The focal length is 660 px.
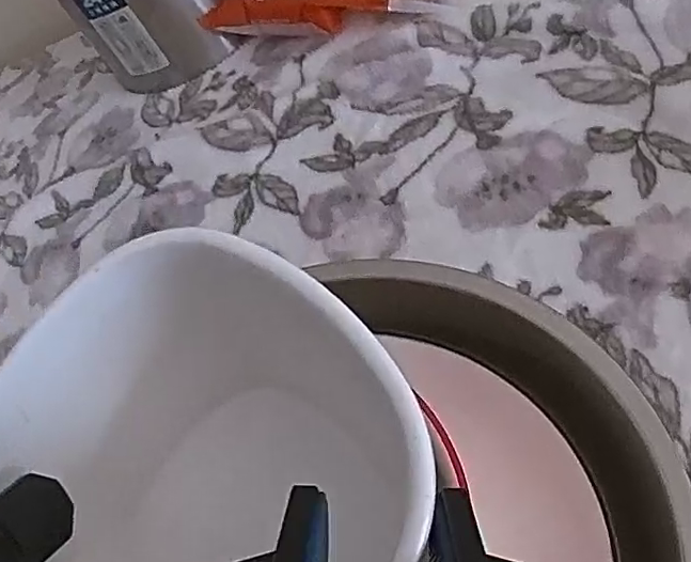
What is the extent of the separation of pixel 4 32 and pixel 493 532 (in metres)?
0.689

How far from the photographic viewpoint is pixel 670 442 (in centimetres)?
17.0

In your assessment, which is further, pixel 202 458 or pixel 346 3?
pixel 346 3

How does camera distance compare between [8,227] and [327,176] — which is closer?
[327,176]

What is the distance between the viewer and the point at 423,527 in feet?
0.328

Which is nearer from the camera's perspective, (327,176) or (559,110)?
(559,110)

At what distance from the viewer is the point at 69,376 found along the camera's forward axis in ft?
0.514

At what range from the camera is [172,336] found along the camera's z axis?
16.2 centimetres

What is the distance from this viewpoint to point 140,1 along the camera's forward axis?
15.78 inches

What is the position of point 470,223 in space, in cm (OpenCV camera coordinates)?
(5.9, -2.7, 30.7)

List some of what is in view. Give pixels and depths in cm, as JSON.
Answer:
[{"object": "red-rimmed plate", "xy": [504, 436], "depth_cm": 19.4}, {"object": "bowl", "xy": [205, 393], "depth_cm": 17.1}, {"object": "basin", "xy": [632, 393], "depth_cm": 18.2}]

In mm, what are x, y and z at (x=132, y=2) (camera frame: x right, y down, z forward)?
(-143, -189, 399)

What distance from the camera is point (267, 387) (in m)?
0.162

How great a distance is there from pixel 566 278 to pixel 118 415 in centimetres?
19.5

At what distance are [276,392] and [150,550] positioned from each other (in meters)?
0.061

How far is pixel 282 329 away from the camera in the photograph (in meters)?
0.142

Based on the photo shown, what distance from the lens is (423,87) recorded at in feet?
1.203

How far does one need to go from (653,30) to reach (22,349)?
0.355 m
